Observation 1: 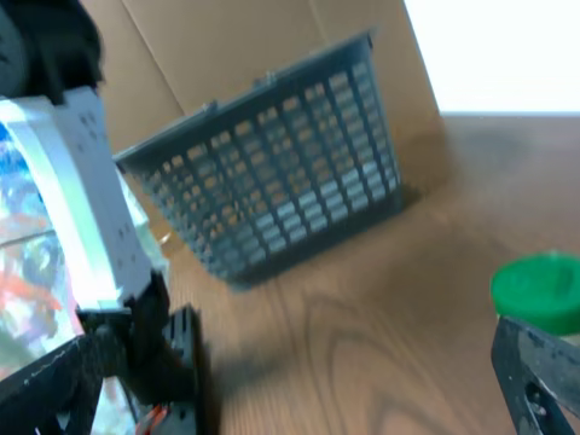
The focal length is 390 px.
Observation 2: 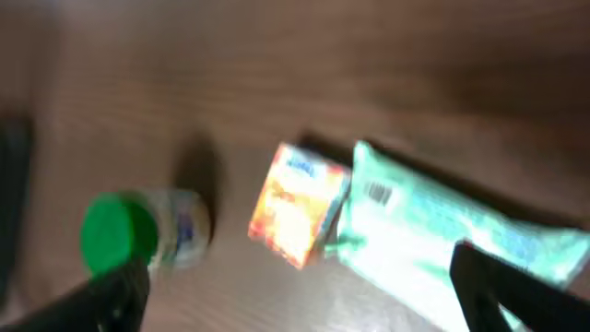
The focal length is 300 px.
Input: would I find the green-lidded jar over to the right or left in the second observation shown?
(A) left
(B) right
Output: (A)
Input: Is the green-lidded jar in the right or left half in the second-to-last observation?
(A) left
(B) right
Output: (B)
